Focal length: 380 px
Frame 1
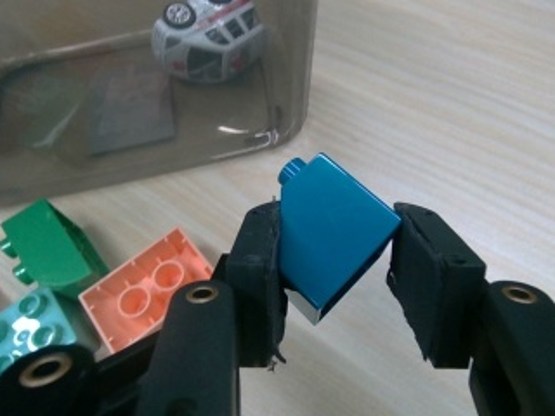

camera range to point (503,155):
199mm.
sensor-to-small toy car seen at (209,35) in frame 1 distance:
209mm.
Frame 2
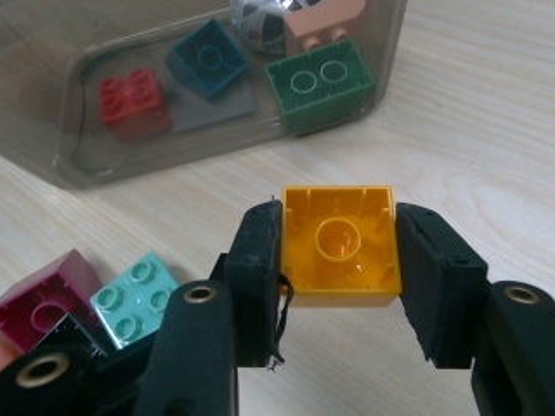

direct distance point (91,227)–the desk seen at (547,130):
241mm.
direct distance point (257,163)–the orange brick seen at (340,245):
108mm.
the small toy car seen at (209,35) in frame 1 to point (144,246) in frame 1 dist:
119mm.
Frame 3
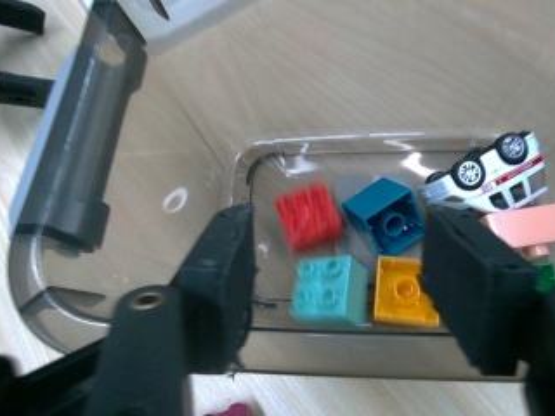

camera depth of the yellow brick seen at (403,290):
191mm.
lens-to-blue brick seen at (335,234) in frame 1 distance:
90mm.
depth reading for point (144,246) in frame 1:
192mm.
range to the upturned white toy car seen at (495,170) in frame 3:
185mm.
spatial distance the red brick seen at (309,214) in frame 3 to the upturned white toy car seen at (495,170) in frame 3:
100mm.
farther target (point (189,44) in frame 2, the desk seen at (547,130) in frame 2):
Point (189,44) in frame 2.
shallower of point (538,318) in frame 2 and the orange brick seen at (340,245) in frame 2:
Point (538,318) in frame 2.
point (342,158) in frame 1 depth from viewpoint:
207mm.
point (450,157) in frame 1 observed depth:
202mm.
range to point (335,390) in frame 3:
201mm.
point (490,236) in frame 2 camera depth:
162mm.
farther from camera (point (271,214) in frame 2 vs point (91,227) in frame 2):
Point (91,227) in frame 2.
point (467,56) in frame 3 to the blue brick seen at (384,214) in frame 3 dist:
156mm.
